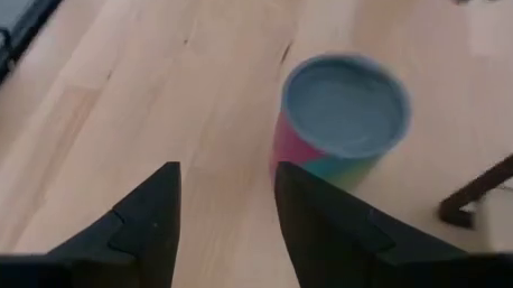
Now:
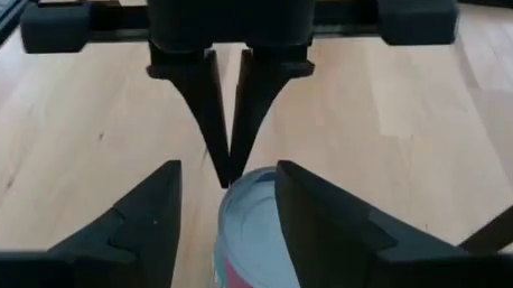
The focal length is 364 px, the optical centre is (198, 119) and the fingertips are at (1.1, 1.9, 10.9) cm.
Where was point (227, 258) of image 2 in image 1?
[295, 131]
